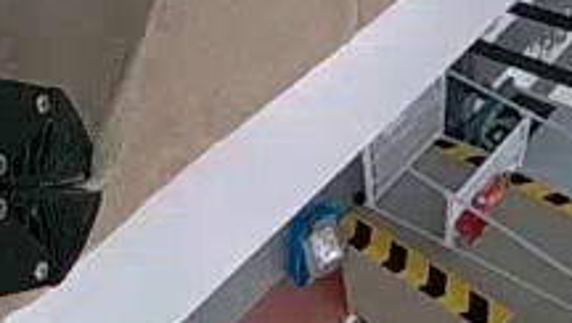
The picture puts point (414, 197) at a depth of 2.50 m.
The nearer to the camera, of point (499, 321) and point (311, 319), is point (499, 321).
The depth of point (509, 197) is 2.45 m.
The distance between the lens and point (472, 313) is 2.15 m.
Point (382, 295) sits 2.58 m from the camera.
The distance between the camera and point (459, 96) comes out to 2.74 m.
